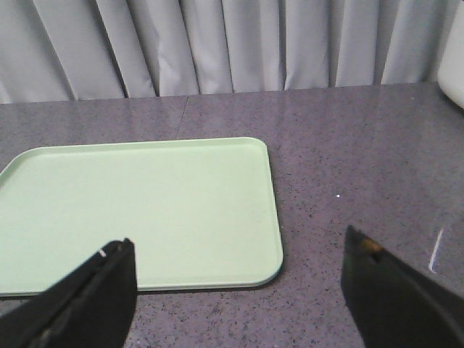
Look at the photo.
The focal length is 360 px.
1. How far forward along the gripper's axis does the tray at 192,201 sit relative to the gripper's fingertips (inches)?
Approx. 12.0 in.
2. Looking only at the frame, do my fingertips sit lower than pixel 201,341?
No.
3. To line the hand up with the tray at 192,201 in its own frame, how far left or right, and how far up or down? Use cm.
5.2 cm left and 12.7 cm down.
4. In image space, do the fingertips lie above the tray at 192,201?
No.
